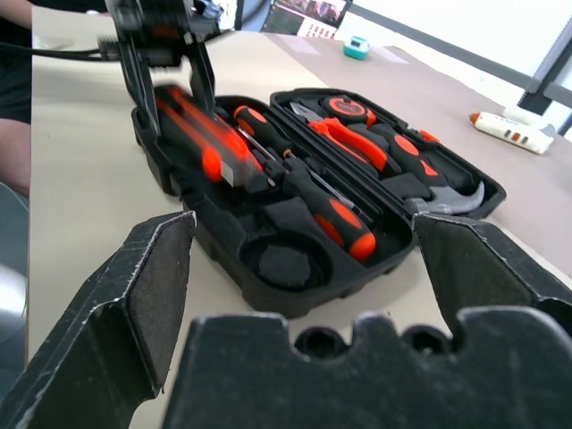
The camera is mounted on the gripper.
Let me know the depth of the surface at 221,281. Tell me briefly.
About 22.5 centimetres from the camera.

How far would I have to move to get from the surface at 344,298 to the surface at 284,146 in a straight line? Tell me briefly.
Roughly 15.7 centimetres in a straight line.

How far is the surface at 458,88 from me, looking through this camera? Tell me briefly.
Close to 75.0 centimetres.

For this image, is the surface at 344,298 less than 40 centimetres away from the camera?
Yep.

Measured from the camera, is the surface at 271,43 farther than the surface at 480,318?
Yep.

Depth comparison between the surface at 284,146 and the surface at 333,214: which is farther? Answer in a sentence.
The surface at 284,146 is further.

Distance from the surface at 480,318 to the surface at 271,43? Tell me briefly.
73.4 centimetres or so.

